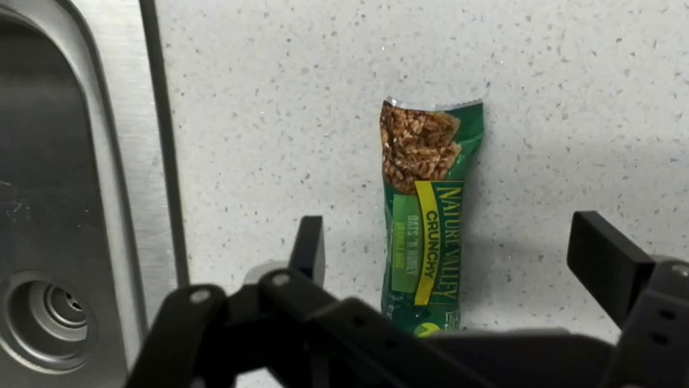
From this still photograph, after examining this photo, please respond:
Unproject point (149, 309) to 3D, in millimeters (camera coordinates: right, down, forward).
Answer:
(-118, 70, 285)

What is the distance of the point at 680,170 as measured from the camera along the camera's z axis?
22.2cm

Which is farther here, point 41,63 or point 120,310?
point 41,63

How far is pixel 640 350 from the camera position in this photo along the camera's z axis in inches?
3.08

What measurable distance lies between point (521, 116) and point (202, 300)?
180mm

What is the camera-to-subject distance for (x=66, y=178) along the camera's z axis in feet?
1.364

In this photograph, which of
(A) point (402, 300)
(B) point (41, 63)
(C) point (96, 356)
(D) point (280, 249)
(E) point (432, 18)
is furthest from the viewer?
(C) point (96, 356)

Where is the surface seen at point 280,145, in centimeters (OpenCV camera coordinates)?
(-3.4, -2.6, 24.6)

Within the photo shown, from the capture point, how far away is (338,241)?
25.9 cm

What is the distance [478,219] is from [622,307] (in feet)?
0.392

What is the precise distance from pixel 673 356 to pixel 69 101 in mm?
438

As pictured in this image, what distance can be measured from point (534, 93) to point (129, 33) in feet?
0.678

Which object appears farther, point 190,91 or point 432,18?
point 190,91

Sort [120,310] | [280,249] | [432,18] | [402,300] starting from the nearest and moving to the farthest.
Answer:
[432,18]
[402,300]
[280,249]
[120,310]

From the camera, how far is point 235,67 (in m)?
0.236

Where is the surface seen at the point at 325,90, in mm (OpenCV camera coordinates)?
(-10, -53, 234)

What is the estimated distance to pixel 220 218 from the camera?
10.40 inches

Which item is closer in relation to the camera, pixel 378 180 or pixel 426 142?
pixel 426 142

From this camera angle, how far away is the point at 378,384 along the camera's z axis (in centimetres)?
8.2

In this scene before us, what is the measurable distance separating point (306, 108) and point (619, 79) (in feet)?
0.505

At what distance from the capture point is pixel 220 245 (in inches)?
10.60

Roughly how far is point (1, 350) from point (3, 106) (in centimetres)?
26.1

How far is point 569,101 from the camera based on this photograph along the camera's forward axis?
0.219 metres
